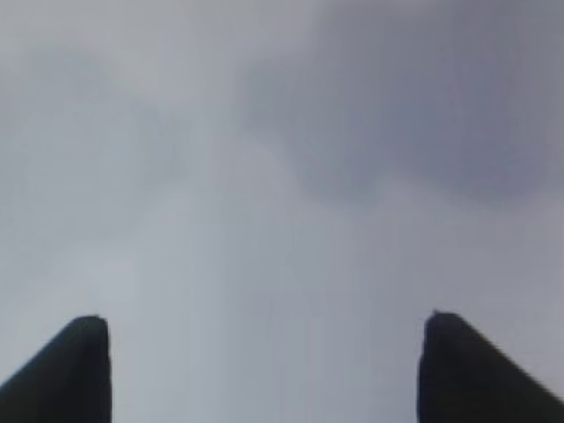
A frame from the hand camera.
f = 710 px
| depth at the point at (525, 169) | 235 mm. |
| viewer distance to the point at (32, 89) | 225 mm. |
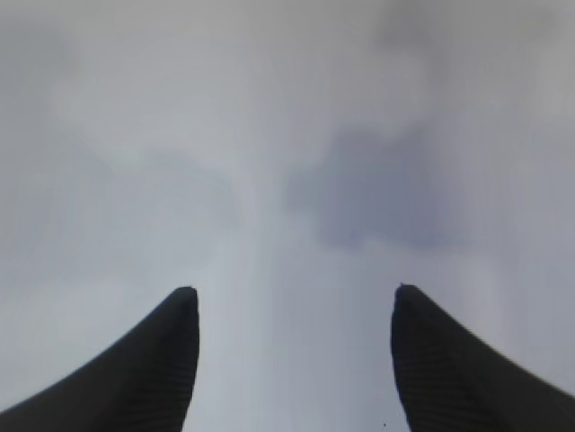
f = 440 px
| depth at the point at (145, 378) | 81 mm. |
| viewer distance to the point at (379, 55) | 251 mm. |
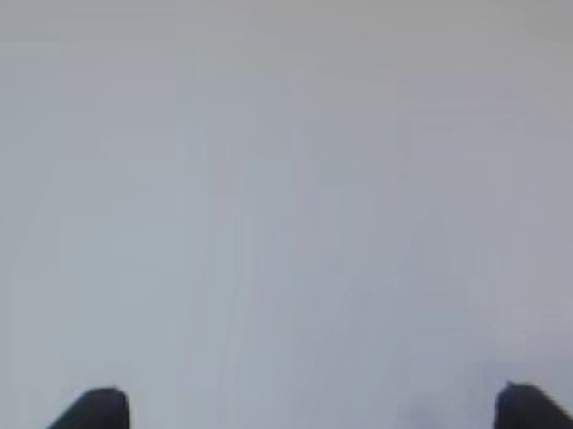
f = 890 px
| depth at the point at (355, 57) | 457 mm. |
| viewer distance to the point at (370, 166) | 426 mm. |
